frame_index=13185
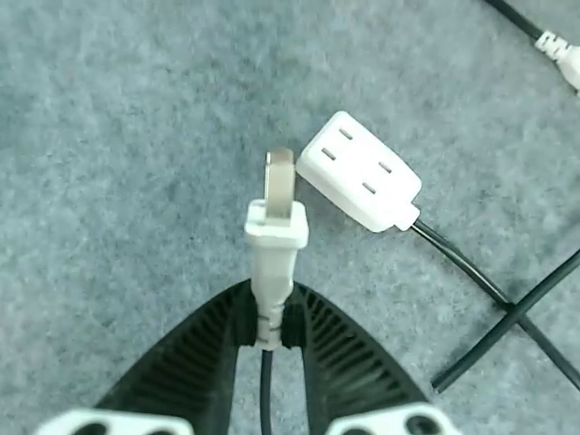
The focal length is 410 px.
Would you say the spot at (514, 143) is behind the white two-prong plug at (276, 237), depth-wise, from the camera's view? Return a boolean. true
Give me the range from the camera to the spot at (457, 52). approx. 21.1 centimeters
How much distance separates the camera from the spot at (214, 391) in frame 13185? approx. 8.5 centimeters
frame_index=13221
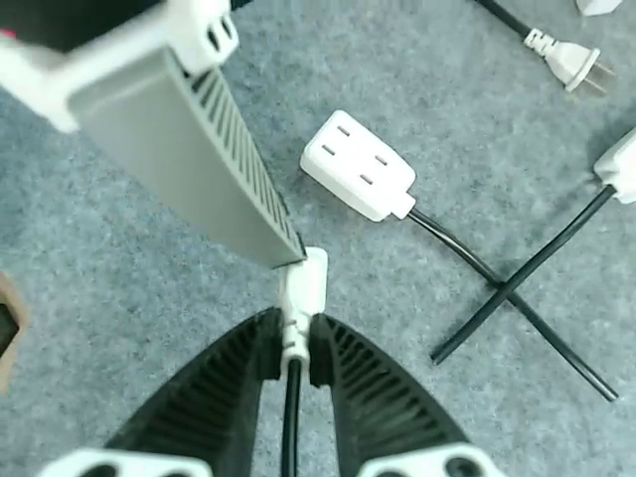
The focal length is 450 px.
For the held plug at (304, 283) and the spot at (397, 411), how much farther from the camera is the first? approx. 4.7 centimeters
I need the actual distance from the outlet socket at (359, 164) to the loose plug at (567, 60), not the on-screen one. approx. 14.1 centimeters
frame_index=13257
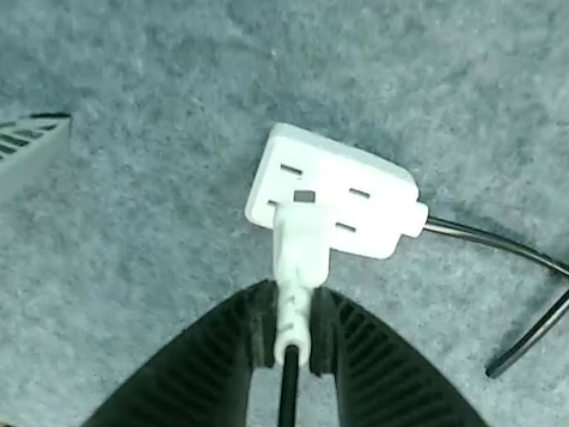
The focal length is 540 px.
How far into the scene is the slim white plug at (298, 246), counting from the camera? approx. 13.6 centimeters
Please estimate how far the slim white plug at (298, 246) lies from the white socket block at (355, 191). approx. 3.4 centimeters
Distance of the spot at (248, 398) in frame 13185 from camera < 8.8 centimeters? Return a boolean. false
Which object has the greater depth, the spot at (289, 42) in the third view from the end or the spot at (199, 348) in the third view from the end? the spot at (289, 42) in the third view from the end
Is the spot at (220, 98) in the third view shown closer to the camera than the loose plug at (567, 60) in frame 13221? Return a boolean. true
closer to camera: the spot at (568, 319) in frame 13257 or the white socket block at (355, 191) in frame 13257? the white socket block at (355, 191) in frame 13257
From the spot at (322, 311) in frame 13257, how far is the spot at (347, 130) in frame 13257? approx. 7.3 centimeters
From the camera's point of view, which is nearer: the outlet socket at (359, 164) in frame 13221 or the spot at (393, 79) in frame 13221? the outlet socket at (359, 164) in frame 13221
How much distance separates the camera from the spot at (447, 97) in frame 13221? approx. 24.2 centimeters
